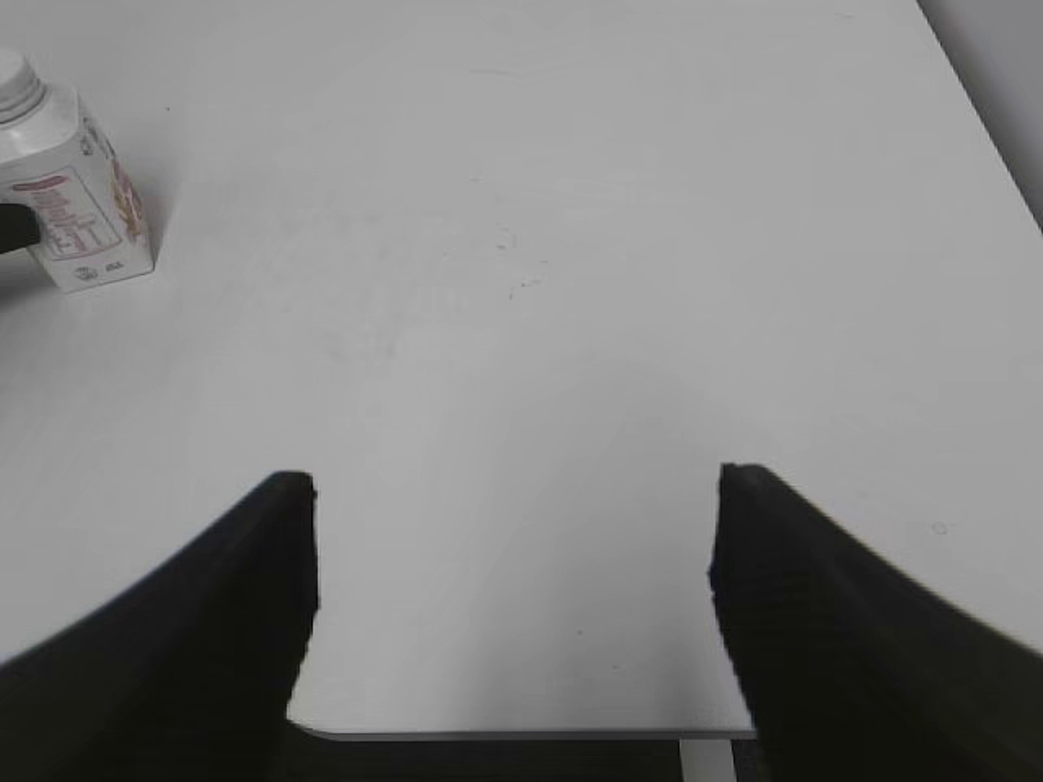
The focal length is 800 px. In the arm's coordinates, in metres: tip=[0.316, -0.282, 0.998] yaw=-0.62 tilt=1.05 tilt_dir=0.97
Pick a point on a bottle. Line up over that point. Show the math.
Bottle: at (66, 196)
Spot straight below the gripper: (524, 778)
Error right in the image ≈ -0.219 m
Error up in the image ≈ 0.248 m
Image right, in the arm's axes = (cos(yaw), sin(yaw)) = (cos(-0.62), sin(-0.62)) = (0.814, -0.581)
Image up, in the arm's axes = (-sin(yaw), cos(yaw)) = (0.581, 0.814)
Move = error right × image right + error up × image up = -0.219 × (0.814, -0.581) + 0.248 × (0.581, 0.814) = (-0.034, 0.329) m
Goal = tip + move = (0.316, -0.282) + (-0.034, 0.329) = (0.282, 0.047) m
Length of the move = √((-0.034)² + 0.329²) = 0.331 m
Lined up before moving (within 0.02 m)? 0.331 ≥ 0.02, so no
